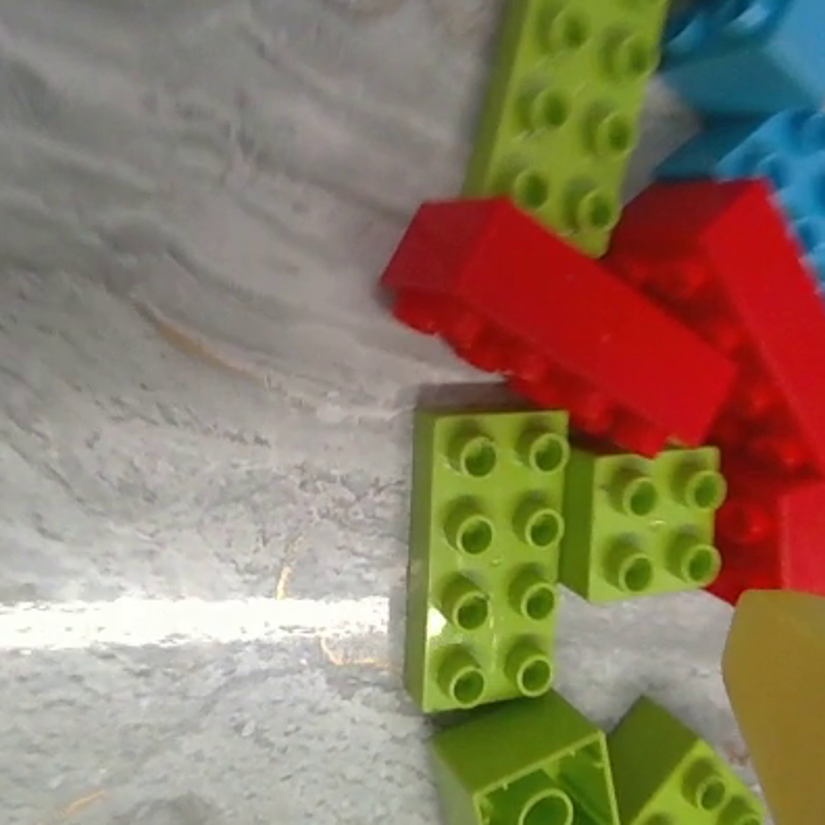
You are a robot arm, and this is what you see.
the green brick @ [484, 555] distance from viewpoint (m): 0.17
the red brick @ [557, 319] depth estimate (m): 0.15
required lateral move for the green brick @ [484, 555]: right
Hand cam up/down from the gripper's centerline for the red brick @ [557, 319]: up
